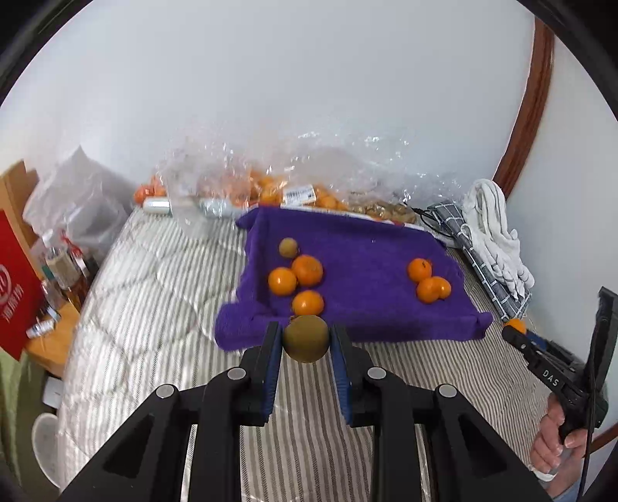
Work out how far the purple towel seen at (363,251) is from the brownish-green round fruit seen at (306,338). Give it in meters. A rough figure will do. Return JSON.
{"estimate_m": 0.30}
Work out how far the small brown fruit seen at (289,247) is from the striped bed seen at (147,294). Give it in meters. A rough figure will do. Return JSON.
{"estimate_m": 0.20}
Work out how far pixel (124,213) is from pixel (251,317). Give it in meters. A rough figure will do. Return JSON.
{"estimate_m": 0.46}
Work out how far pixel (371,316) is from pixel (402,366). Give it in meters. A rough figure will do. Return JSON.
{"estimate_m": 0.08}
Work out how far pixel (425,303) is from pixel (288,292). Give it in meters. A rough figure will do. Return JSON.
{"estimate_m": 0.21}
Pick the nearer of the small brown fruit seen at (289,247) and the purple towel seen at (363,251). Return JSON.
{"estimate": "small brown fruit"}
